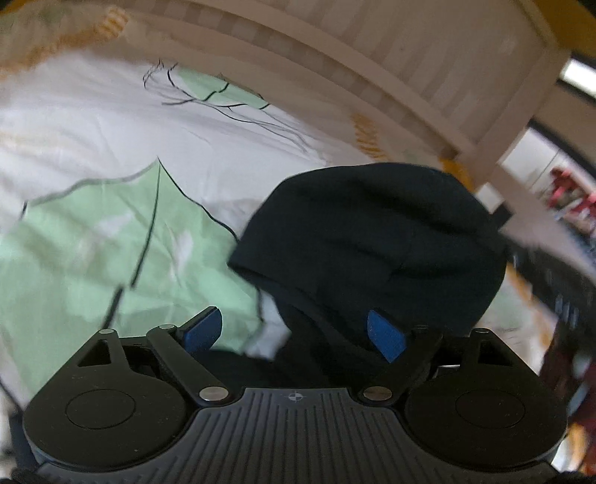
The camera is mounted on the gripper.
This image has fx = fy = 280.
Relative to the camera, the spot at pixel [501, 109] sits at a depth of 85.2 cm.
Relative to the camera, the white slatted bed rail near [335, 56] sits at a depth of 71.7 cm.
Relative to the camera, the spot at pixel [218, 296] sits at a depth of 20.1 cm.
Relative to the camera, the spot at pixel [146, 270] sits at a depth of 18.7 cm.
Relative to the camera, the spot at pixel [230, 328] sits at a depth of 18.4 cm.
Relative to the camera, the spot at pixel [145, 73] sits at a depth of 39.4 cm.
